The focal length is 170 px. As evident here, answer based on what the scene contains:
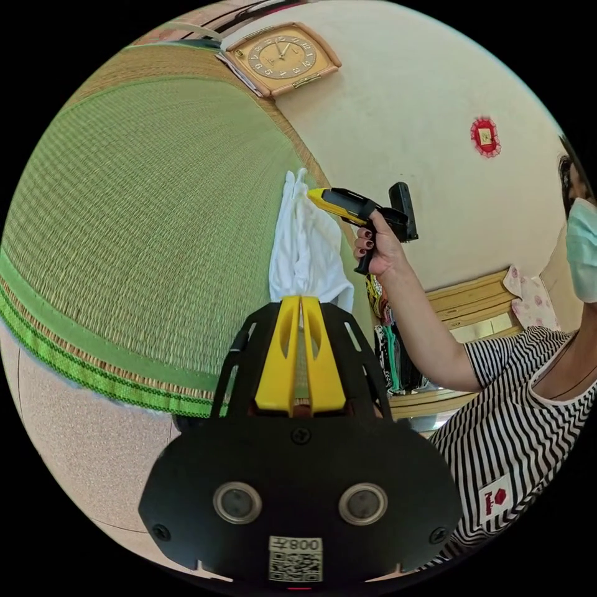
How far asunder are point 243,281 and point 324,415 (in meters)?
0.17

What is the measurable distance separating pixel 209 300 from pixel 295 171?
51.2 cm

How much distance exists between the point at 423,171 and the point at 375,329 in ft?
3.28

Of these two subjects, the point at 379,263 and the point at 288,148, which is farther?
the point at 288,148

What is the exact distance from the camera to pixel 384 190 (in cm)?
84.4

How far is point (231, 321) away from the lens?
0.17 m

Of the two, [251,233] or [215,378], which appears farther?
[251,233]

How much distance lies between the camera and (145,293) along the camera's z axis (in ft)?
0.34

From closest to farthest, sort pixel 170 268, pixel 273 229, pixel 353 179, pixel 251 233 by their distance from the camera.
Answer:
pixel 170 268
pixel 251 233
pixel 273 229
pixel 353 179

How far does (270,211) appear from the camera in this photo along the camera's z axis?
293mm

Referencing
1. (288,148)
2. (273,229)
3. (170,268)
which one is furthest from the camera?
(288,148)

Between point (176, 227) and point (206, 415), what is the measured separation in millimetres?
172

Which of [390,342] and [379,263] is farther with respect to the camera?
[390,342]

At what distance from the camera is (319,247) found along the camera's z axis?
1.427ft

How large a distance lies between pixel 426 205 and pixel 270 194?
1.13 metres

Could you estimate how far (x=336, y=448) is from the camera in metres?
0.04

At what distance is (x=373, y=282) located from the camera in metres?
1.04

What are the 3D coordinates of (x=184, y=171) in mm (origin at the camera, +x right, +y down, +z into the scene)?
(-141, -160, 146)

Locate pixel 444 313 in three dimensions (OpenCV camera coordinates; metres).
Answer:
(1.461, 0.085, 1.418)

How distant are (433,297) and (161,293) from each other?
2109mm

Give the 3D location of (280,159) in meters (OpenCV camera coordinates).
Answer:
(-0.056, -0.403, 0.387)

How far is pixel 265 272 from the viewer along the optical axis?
240 mm

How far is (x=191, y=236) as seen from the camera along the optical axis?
0.15 meters
